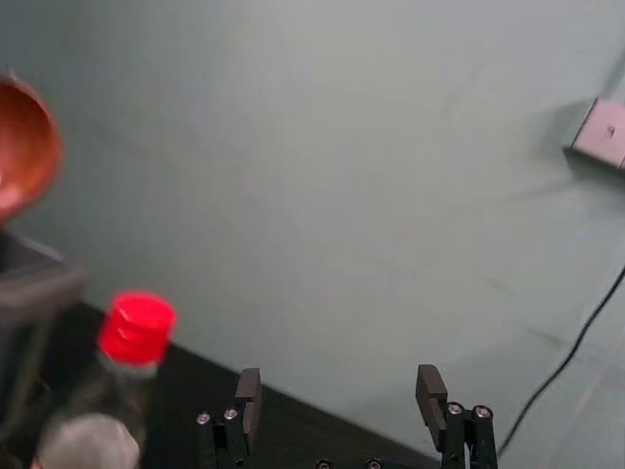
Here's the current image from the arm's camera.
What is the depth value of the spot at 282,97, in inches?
26.6 inches

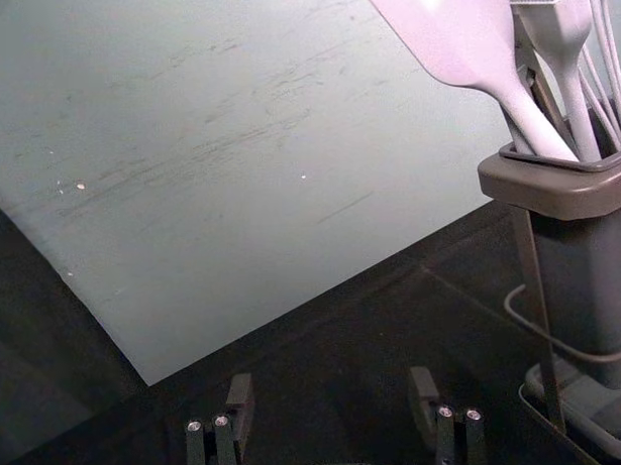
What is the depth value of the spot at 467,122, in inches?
29.8 inches

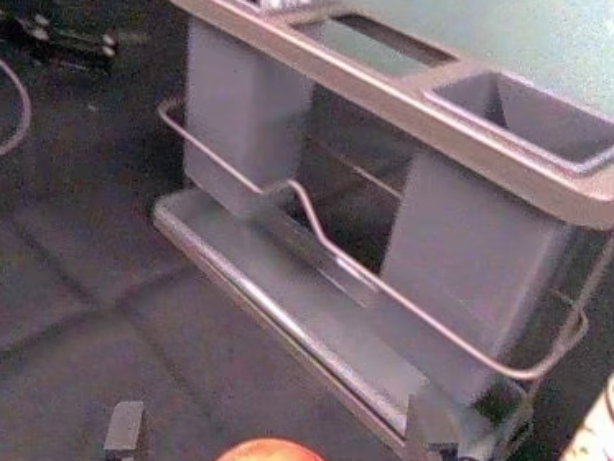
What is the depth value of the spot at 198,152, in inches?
14.1 inches

